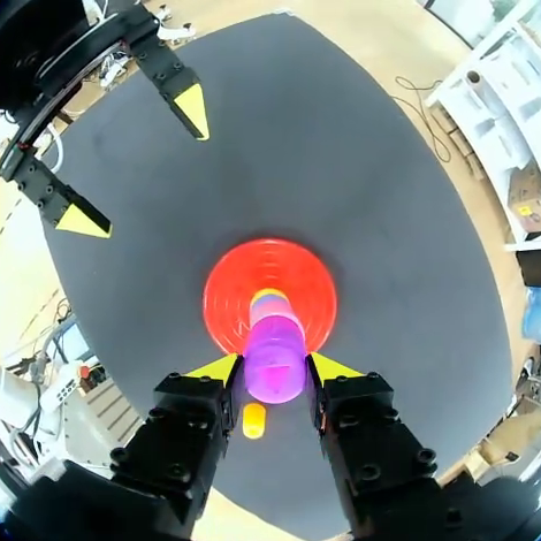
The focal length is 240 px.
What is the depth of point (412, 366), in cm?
33.8
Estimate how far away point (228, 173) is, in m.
0.31
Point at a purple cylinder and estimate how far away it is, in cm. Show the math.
Pixel: (276, 345)
Edge pixels: (245, 359), (304, 359)
Span in pixels = 304 - 245 = 59 px
Physical span: about 2.5 cm
Distance = focal length * physical span / span in pixels = 240 * 2.5 / 59 = 10.2 cm
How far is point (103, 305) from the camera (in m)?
0.30
